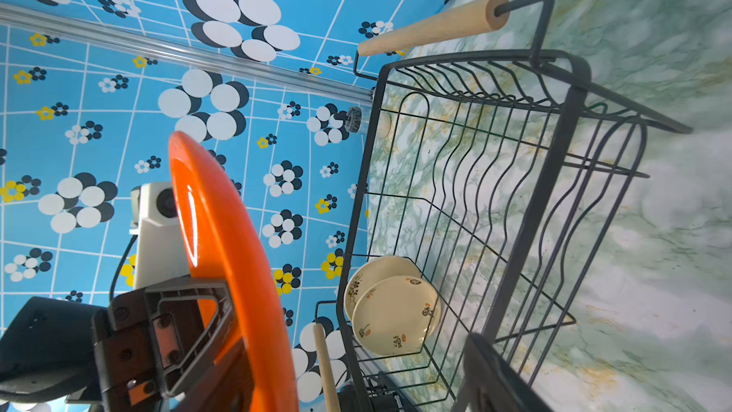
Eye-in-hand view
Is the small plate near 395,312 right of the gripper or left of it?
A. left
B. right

B

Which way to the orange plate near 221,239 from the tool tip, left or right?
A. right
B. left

B

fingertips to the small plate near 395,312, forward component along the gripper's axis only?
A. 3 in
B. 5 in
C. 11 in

C

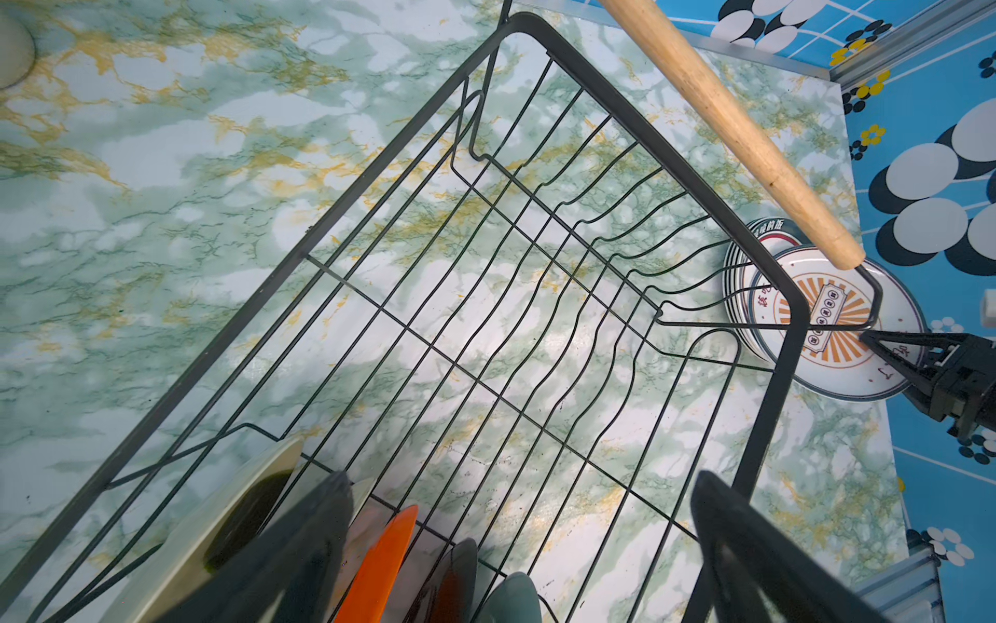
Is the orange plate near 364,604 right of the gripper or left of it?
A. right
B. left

B

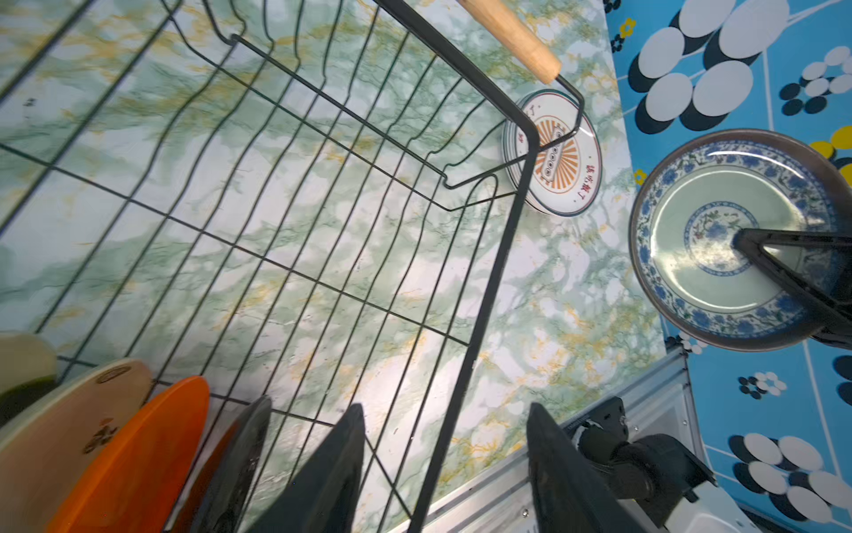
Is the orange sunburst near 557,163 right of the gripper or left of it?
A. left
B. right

B

